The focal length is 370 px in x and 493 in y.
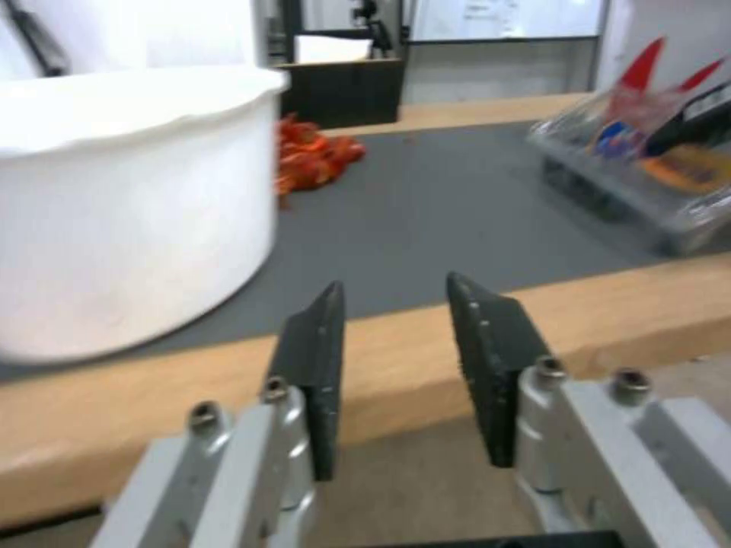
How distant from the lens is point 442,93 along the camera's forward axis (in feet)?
9.520

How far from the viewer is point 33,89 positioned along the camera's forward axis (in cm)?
28.0

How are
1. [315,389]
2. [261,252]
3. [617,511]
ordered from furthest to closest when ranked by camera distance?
[261,252] → [315,389] → [617,511]

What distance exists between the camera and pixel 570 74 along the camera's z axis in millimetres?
3087

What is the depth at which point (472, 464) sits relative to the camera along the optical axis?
3.591 feet

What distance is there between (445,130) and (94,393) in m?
0.533

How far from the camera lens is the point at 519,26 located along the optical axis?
2.583 metres

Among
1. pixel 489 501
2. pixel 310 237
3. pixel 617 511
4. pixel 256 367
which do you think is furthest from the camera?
pixel 489 501

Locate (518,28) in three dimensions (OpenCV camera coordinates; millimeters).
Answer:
(1075, -1310, 2586)

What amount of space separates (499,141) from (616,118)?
0.156 m

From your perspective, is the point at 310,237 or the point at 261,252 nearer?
the point at 261,252

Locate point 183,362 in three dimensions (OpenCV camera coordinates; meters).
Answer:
(-0.095, 0.034, 0.194)

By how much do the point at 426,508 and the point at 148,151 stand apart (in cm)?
101.6

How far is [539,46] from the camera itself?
2.938 metres

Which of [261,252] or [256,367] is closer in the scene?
[256,367]

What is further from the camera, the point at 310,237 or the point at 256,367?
the point at 310,237

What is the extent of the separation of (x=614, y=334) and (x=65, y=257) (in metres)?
0.276

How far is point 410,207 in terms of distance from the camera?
1.137 feet

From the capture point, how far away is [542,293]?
0.769 feet

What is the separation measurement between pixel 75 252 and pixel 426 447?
43.04 inches

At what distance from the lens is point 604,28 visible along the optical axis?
275.5cm

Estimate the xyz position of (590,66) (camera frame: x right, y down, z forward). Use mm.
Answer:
(1811, -1270, 2952)
